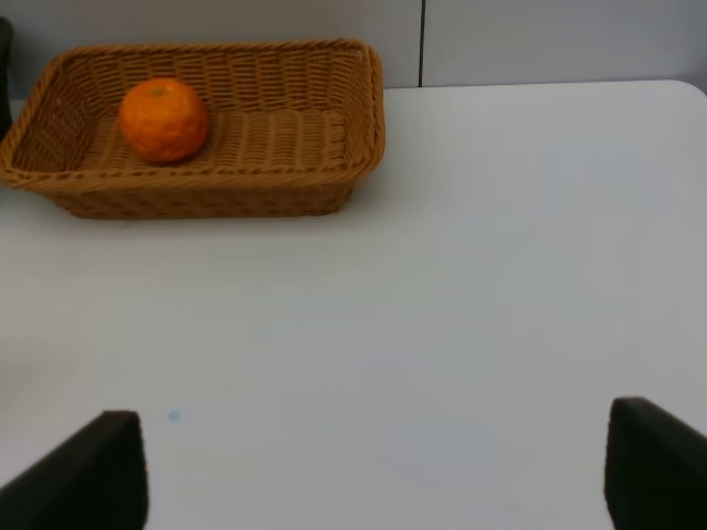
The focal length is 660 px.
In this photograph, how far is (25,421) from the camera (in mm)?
434

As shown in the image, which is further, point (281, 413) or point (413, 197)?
point (413, 197)

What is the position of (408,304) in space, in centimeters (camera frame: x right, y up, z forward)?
(4.2, -2.5, 48.8)

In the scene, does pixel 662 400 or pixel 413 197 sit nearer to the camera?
pixel 662 400

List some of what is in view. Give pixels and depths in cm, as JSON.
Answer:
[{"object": "tan basket", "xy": [275, 193], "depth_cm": 51.3}]

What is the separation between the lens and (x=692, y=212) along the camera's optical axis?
0.54 metres

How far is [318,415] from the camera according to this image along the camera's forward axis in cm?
42.7

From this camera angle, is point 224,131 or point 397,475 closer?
point 397,475

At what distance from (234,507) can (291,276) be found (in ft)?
0.60

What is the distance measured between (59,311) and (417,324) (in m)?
0.26

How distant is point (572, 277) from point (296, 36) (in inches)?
13.37

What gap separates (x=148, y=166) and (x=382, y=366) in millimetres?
289

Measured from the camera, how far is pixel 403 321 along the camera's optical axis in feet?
1.56

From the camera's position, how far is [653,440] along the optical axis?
103 millimetres

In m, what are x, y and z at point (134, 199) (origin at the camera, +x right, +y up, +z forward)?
(-0.168, 0.054, 0.517)

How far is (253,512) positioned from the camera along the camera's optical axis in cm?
38.6

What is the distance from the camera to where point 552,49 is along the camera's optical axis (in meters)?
0.65

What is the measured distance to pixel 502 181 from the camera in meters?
0.58
